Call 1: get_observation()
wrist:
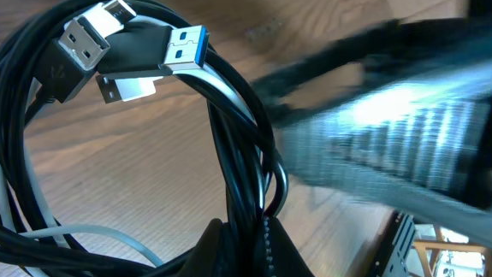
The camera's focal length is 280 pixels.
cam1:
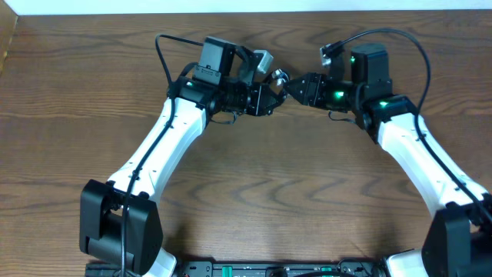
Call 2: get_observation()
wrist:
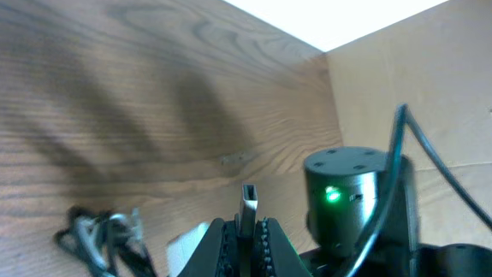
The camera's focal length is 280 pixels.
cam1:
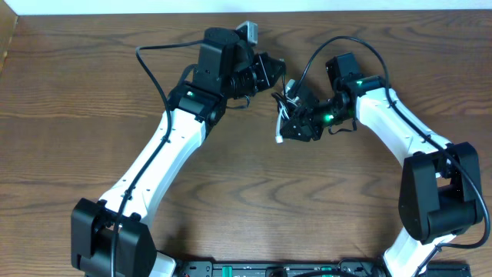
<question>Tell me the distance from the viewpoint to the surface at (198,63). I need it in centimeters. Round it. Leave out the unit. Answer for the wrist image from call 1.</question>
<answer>9</answer>
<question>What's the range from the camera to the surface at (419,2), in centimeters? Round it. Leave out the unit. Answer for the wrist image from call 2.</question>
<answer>68</answer>
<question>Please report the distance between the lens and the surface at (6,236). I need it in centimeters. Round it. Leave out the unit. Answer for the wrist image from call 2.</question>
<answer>23</answer>
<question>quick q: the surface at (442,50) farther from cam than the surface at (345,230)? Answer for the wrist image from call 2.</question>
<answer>Yes</answer>
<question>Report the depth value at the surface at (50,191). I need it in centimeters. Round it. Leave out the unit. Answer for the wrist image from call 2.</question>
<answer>26</answer>
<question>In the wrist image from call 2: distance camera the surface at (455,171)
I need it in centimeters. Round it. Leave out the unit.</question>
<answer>69</answer>
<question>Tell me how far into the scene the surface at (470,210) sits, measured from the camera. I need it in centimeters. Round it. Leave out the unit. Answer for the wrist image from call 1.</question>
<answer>8</answer>
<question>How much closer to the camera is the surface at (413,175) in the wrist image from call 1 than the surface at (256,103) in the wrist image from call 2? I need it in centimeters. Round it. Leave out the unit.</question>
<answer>47</answer>
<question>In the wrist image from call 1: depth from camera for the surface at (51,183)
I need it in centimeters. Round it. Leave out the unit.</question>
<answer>22</answer>
